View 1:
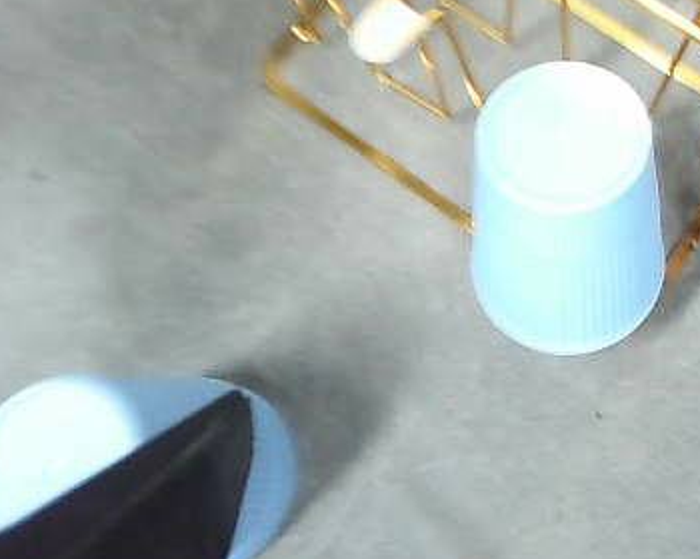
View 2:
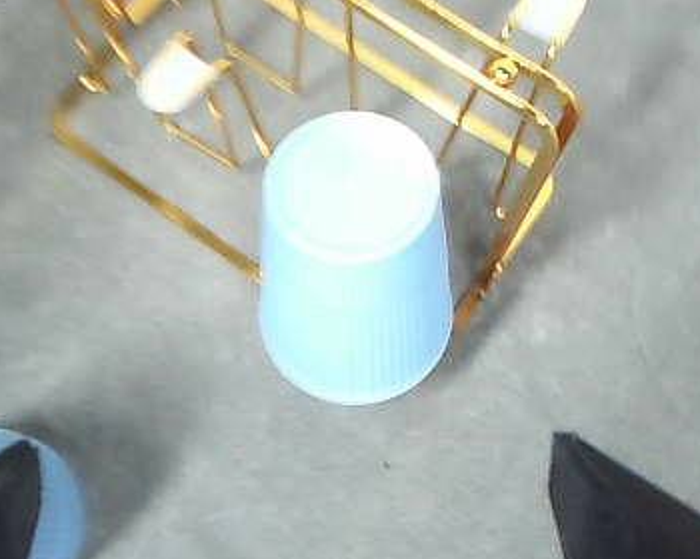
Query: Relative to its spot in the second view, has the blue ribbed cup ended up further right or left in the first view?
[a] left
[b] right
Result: [b] right
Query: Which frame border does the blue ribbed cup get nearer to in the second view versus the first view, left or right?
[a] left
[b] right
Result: [a] left
